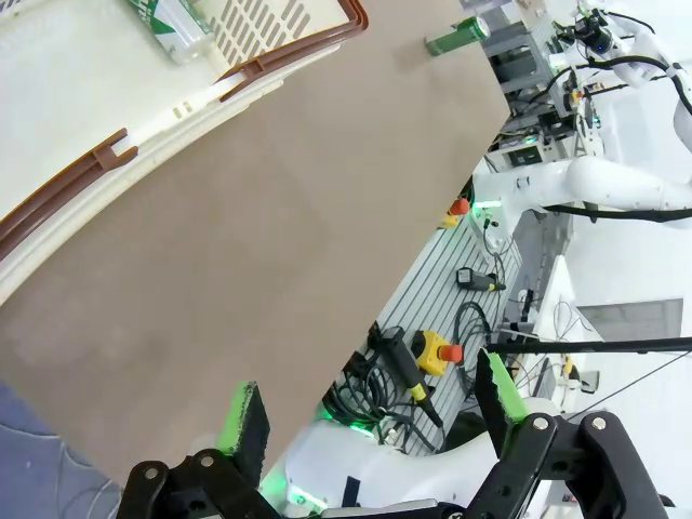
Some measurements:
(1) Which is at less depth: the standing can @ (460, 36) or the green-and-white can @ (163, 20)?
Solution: the green-and-white can
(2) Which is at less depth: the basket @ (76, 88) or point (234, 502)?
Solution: point (234, 502)
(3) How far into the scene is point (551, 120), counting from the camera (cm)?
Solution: about 238.4 centimeters
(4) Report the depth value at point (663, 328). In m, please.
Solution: about 0.878 meters
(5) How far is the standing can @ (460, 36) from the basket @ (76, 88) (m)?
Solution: about 0.682 meters
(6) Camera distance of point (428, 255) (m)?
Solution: about 0.895 meters
